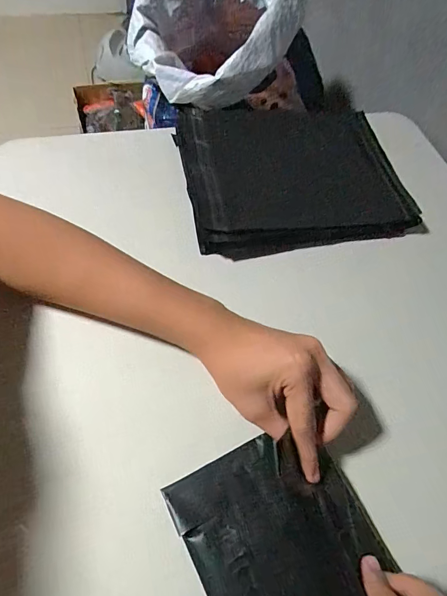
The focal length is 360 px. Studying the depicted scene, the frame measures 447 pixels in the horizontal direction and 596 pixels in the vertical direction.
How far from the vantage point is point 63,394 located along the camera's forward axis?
0.299m

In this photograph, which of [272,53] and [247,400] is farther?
[272,53]

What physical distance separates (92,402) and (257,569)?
17.5cm

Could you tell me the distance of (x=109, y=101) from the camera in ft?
2.929

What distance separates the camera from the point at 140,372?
316 millimetres

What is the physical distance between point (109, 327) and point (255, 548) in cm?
21.1

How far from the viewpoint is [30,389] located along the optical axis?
298 mm

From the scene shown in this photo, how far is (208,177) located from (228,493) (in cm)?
32.7

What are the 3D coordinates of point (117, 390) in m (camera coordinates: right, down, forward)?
(-0.091, 0.080, 0.309)

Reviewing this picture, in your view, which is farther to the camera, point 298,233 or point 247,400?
point 298,233

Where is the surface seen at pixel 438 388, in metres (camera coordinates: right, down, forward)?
(0.299, 0.126, 0.508)

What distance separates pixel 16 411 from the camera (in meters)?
0.293

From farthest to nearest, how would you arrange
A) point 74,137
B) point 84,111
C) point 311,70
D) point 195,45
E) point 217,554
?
point 84,111, point 195,45, point 311,70, point 74,137, point 217,554

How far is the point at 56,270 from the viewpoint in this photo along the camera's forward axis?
295 mm

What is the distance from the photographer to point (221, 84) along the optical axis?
467 millimetres

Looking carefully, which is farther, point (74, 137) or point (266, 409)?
point (74, 137)

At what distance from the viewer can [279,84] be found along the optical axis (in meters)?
0.529

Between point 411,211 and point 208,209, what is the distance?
9.17 inches

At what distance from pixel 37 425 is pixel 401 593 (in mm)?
281

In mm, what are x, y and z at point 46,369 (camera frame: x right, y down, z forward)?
(-150, 61, 303)

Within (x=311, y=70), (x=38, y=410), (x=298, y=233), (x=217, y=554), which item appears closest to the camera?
(x=217, y=554)

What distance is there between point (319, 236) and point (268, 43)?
0.272 meters

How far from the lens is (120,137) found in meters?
0.463
